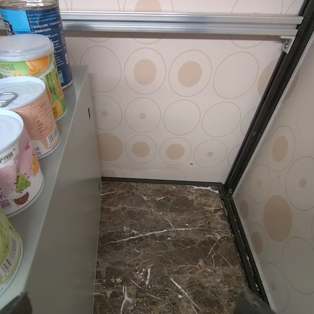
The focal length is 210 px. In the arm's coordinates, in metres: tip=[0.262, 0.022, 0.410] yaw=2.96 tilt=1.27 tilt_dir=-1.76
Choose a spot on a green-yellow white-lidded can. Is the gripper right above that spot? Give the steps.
Green-yellow white-lidded can: at (25, 69)
Spot straight below the gripper: (132, 305)
Error right in the picture ≈ -0.123 m
Error up in the picture ≈ 0.233 m
Picture right, in the arm's axes = (cos(yaw), sin(yaw)) = (cos(2.96), sin(2.96)) = (-0.984, 0.181)
Picture up, in the arm's axes = (-sin(yaw), cos(yaw)) = (-0.181, -0.984)
Move = error right * picture right + error up * picture up = -0.123 * (-0.984, 0.181) + 0.233 * (-0.181, -0.984) = (0.079, -0.252) m
Goal = tip + move = (0.262, 0.022) + (0.079, -0.252) = (0.341, -0.230) m
Length of the move = sqrt(0.079^2 + (-0.252)^2) = 0.264 m
Lined up (within 0.02 m)? 0.264 >= 0.02, so no
